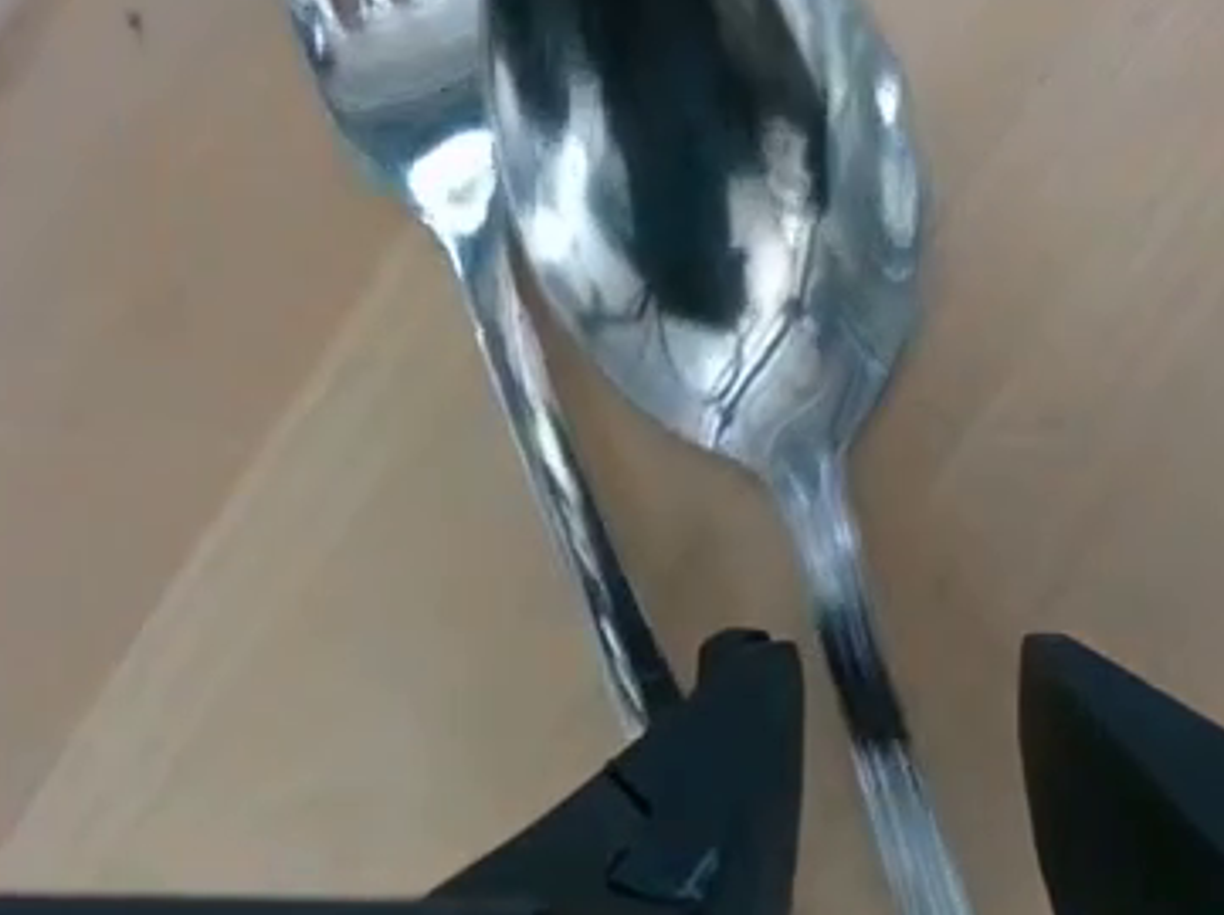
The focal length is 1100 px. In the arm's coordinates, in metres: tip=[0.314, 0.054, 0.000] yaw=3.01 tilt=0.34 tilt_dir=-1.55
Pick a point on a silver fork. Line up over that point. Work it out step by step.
Silver fork: at (395, 42)
Going straight down, the gripper lands at: (874, 662)
Gap right in the image: about -0.052 m
Gap up in the image: about 0.069 m
Image right, in the arm's axes = (cos(yaw), sin(yaw)) = (cos(3.01), sin(3.01)) = (-0.991, 0.131)
Image up, in the arm's axes = (-sin(yaw), cos(yaw)) = (-0.131, -0.991)
Move = gap right * image right + gap up * image up = -0.052 * (-0.991, 0.131) + 0.069 * (-0.131, -0.991) = (0.042, -0.075) m
Goal = tip + move = (0.314, 0.054) + (0.042, -0.075) = (0.356, -0.021) m
Distance to move = sqrt(0.042^2 + (-0.075)^2) = 0.086 m
Already lined up (within 0.02 m)? 0.086 >= 0.02, so no
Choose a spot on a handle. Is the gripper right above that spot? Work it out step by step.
Handle: at (913, 848)
Going straight down, the gripper lands at: (874, 662)
Gap right in the image: about 0.004 m
Gap up in the image: about -0.021 m
Image right, in the arm's axes = (cos(yaw), sin(yaw)) = (cos(3.01), sin(3.01)) = (-0.991, 0.131)
Image up, in the arm's axes = (-sin(yaw), cos(yaw)) = (-0.131, -0.991)
Move = gap right * image right + gap up * image up = 0.004 * (-0.991, 0.131) + (-0.021) * (-0.131, -0.991) = (-0.001, 0.021) m
Goal = tip + move = (0.314, 0.054) + (-0.001, 0.021) = (0.313, 0.075) m
Distance to move = sqrt((-0.001)^2 + 0.021^2) = 0.021 m
Lined up (within 0.02 m)? 0.021 >= 0.02, so no
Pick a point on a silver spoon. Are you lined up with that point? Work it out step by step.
Silver spoon: at (693, 76)
Going straight down, the gripper lands at: (874, 662)
Gap right in the image: about -0.018 m
Gap up in the image: about 0.061 m
Image right, in the arm's axes = (cos(yaw), sin(yaw)) = (cos(3.01), sin(3.01)) = (-0.991, 0.131)
Image up, in the arm's axes = (-sin(yaw), cos(yaw)) = (-0.131, -0.991)
Move = gap right * image right + gap up * image up = -0.018 * (-0.991, 0.131) + 0.061 * (-0.131, -0.991) = (0.010, -0.063) m
Goal = tip + move = (0.314, 0.054) + (0.010, -0.063) = (0.324, -0.009) m
Distance to move = sqrt(0.010^2 + (-0.063)^2) = 0.064 m
Lined up (within 0.02 m)? 0.064 >= 0.02, so no
